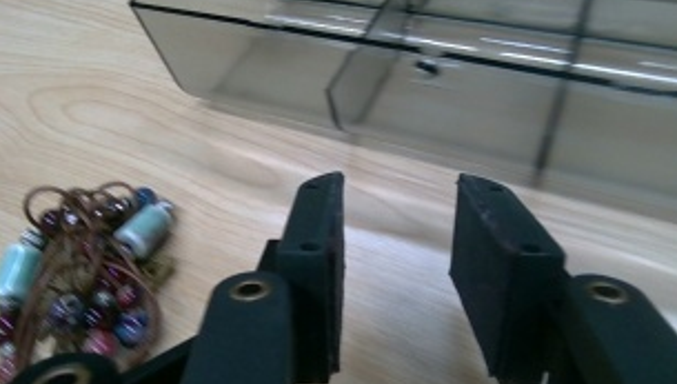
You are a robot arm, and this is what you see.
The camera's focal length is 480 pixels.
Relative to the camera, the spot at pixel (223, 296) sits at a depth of 0.07 meters.
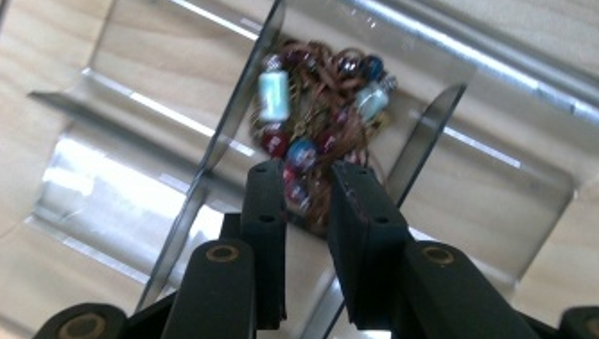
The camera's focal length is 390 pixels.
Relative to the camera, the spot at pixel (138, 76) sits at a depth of 0.14 meters.
